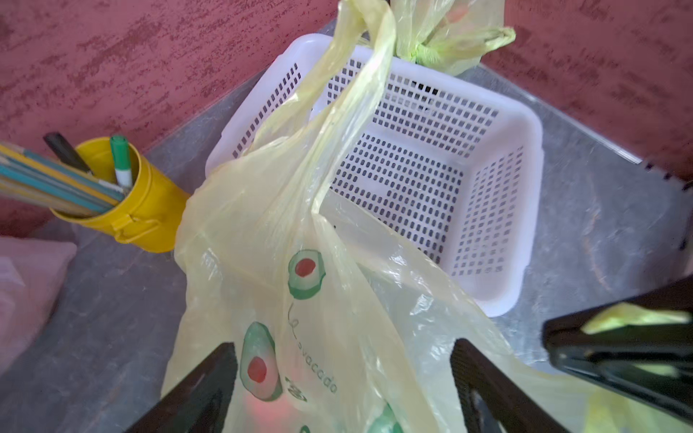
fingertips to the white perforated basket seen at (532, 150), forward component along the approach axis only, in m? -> 0.232 meters.
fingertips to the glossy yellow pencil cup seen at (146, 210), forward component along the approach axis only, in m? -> 0.180 meters.
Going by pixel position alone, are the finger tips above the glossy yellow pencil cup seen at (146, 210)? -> No.
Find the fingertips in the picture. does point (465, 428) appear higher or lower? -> Lower.
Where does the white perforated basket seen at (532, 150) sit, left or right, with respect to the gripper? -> Right.
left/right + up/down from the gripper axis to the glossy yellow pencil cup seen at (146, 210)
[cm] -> 21.8 centimeters left, then 2.9 centimeters down.
